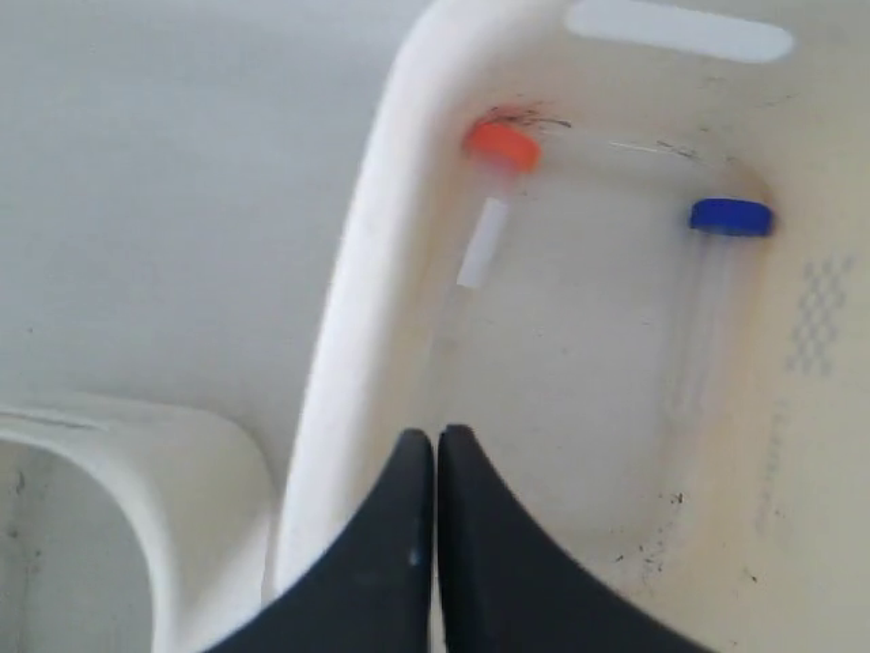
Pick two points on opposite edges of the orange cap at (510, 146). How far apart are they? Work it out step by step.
Physical size ≈ 3.6 cm
Opposite edges: (470, 130), (538, 157)
Size in pixels = √((538 − 470)² + (157 − 130)²) = 73 px
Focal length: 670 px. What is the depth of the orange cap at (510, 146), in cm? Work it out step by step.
Depth = focal length × physical size ÷ size in pixels = 670 × 3.6 ÷ 73 = 33.0 cm
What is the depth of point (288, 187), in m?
0.356
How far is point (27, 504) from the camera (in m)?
0.363
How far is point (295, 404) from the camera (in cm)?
35.2
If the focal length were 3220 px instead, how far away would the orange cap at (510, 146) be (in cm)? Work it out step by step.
Depth = focal length × physical size ÷ size in pixels = 3220 × 3.6 ÷ 73 = 158.8 cm
